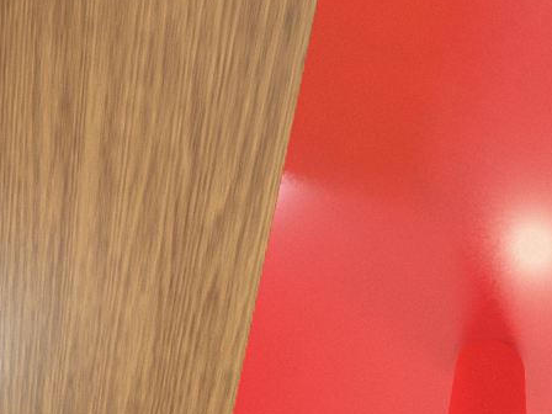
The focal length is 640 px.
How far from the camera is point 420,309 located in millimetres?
865

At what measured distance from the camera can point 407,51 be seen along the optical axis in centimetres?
78.0

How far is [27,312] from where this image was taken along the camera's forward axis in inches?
9.99

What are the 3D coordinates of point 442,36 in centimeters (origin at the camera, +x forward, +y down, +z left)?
(76.1, -20.5, -20.0)

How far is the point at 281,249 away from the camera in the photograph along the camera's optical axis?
35.89 inches

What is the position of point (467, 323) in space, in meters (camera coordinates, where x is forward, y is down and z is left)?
(0.848, 0.156, -0.257)

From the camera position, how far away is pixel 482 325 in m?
0.84

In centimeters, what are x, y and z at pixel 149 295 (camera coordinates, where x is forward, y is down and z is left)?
(23.2, 3.2, 4.5)

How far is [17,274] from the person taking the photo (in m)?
0.25

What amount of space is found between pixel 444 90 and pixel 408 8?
108mm

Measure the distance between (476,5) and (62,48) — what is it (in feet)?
2.08

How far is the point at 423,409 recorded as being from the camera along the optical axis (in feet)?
2.97

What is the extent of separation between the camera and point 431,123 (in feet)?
2.60

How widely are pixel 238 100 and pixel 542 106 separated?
0.64m

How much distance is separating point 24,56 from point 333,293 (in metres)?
0.72

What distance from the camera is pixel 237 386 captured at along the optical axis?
0.754ft
